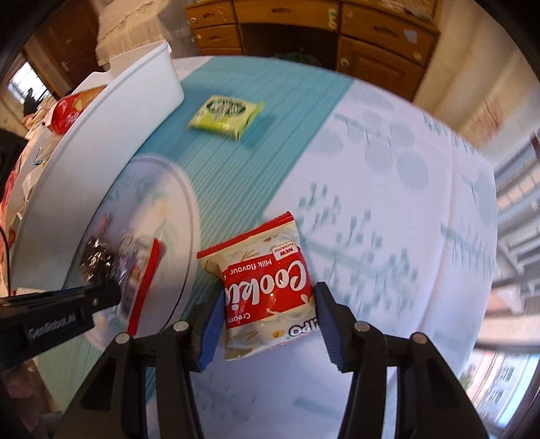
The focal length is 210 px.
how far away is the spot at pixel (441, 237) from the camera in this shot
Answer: approximately 4.6 inches
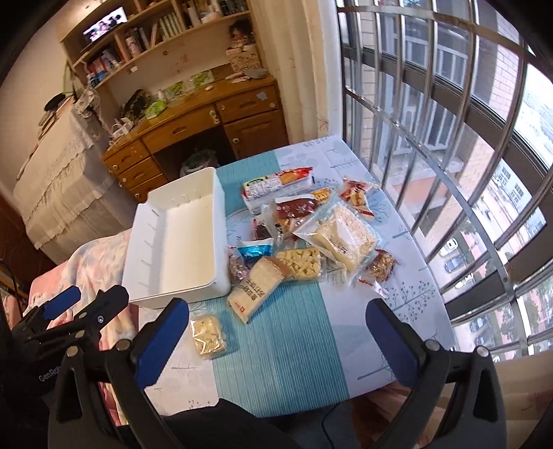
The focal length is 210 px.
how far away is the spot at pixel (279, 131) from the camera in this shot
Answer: approximately 43.1 inches
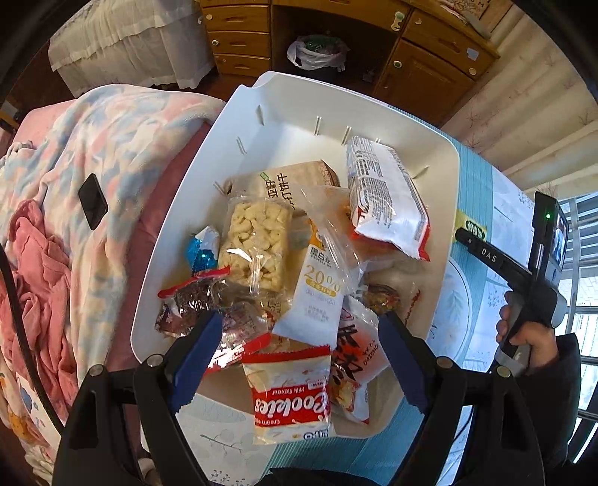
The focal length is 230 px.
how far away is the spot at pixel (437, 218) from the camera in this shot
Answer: approximately 7.7 inches
